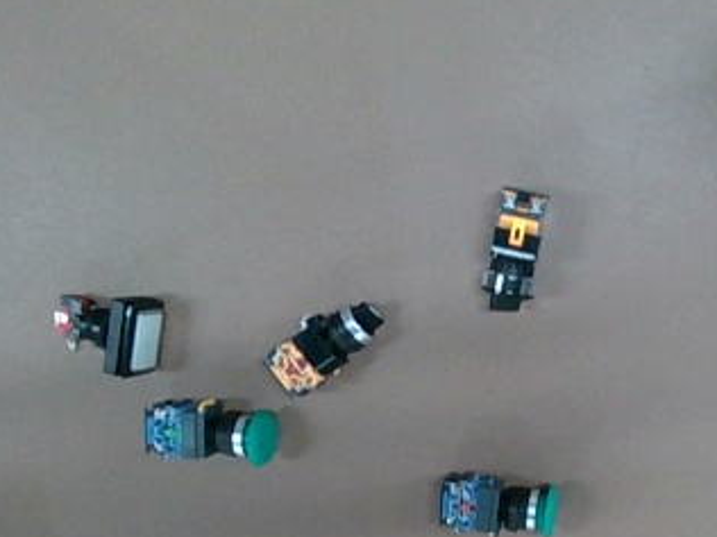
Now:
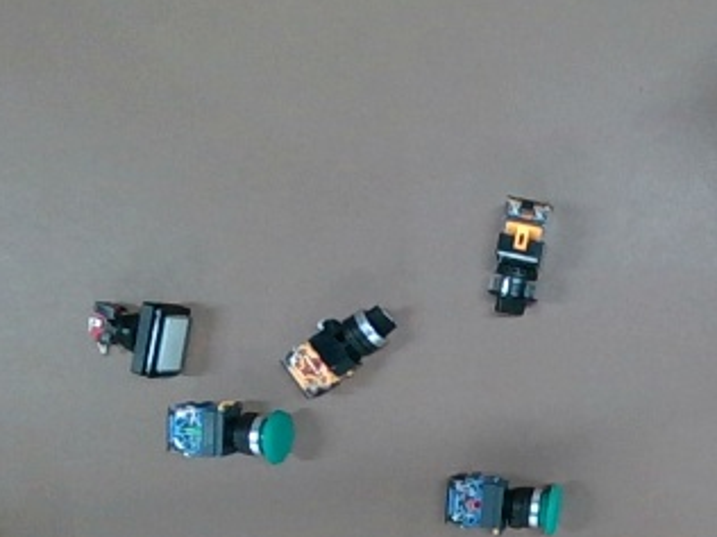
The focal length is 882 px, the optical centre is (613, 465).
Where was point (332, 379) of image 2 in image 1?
[317, 379]
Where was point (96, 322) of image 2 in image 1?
[63, 318]
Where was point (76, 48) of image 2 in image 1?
[22, 14]
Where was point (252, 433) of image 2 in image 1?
[236, 435]
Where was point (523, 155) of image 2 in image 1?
[517, 139]
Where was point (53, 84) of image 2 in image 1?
[0, 55]
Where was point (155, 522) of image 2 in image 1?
[137, 521]
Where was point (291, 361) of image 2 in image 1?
[274, 360]
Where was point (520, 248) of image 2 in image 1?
[516, 243]
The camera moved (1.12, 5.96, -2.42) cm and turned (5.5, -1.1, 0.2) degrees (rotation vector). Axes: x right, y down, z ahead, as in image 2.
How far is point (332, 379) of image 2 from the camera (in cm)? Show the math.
Same point in image 1: (317, 379)
Lens distortion: small
Without the rotation = (317, 379) rotated by (-5.5, 1.1, -0.2) degrees = (337, 465)
Parallax in y = 465 - 379 = 86 px
Pixels from centre = 465 - 465 = 0 px
Depth = (focal length * move down - pixels from centre * move ahead) / parallax = (882 * 5.96 - 0 * (-2.42)) / 86 = (5256.72 - 0) / 86 = 5256.72 / 86 = 61.1 cm
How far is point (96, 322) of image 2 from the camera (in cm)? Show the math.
Same point in image 1: (63, 318)
Lens distortion: small
Without the rotation = (63, 318) rotated by (-5.5, 1.1, -0.2) degrees = (92, 407)
Parallax in y = 407 - 322 = 85 px
Pixels from centre = 407 - 465 = -58 px
Depth = (focal length * move down - pixels from centre * move ahead) / parallax = (882 * 5.96 - (-58) * (-2.42)) / 85 = (5256.72 - 140.36) / 85 = 5116.36 / 85 = 60.2 cm
